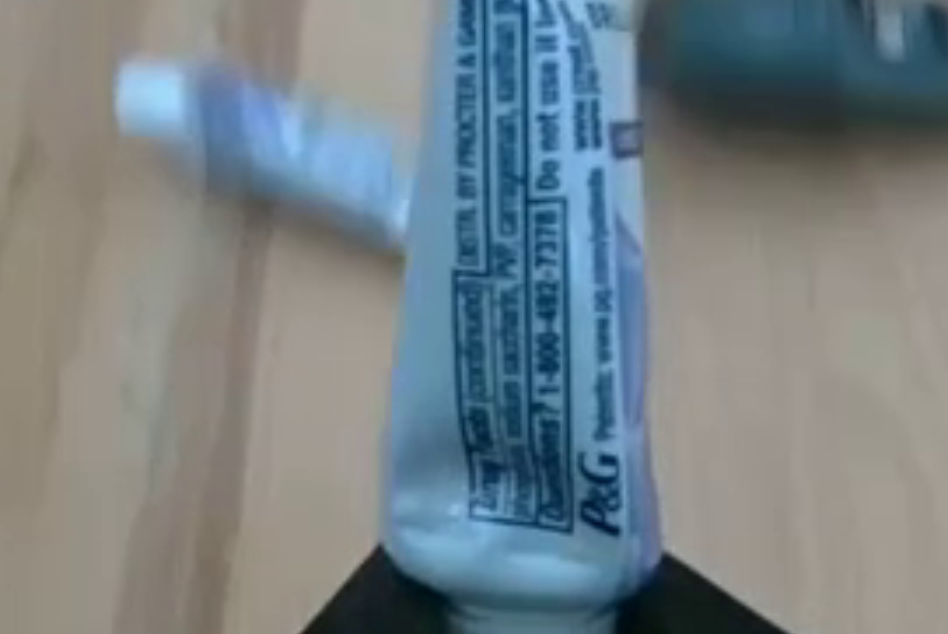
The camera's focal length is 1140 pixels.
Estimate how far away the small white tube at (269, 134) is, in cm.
29.1
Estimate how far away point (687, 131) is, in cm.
31.6
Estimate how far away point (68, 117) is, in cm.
31.8
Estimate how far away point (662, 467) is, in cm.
26.7
